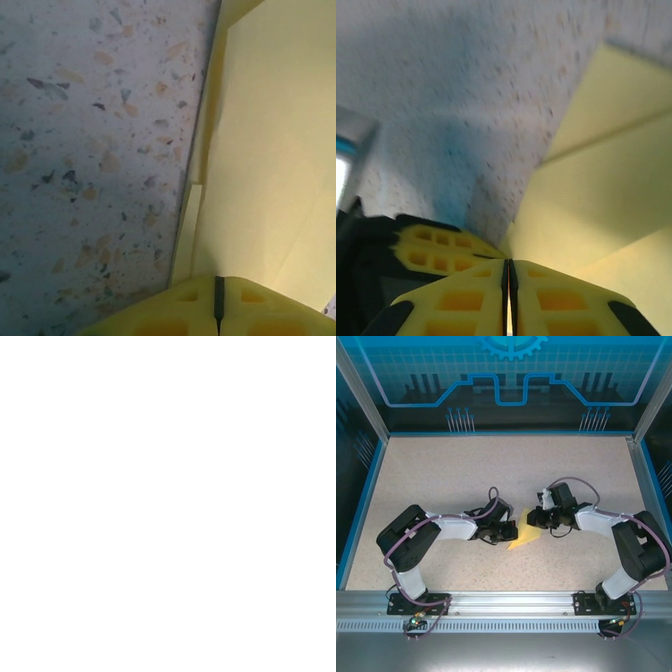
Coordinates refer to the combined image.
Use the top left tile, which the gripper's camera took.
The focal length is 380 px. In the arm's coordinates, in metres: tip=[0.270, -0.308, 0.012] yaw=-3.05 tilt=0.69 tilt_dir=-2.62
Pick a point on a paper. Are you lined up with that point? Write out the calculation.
Paper: pixel (312, 140)
Going straight down, the gripper lands at: (213, 291)
Offset right in the image ≈ 0.033 m
Offset up in the image ≈ 0.035 m
Image right, in the arm's axes = (cos(yaw), sin(yaw)) = (cos(-3.05), sin(-3.05)) = (-0.996, -0.091)
Image up, in the arm's axes = (-sin(yaw), cos(yaw)) = (0.091, -0.996)
Move = offset right * image right + offset up * image up = 0.033 * (-0.996, -0.091) + 0.035 * (0.091, -0.996) = (-0.030, -0.038) m
Goal = tip + move = (0.270, -0.308) + (-0.030, -0.038) = (0.240, -0.346) m
Distance to move = sqrt((-0.030)^2 + (-0.038)^2) = 0.048 m
Lined up (within 0.02 m)? 0.048 >= 0.02, so no
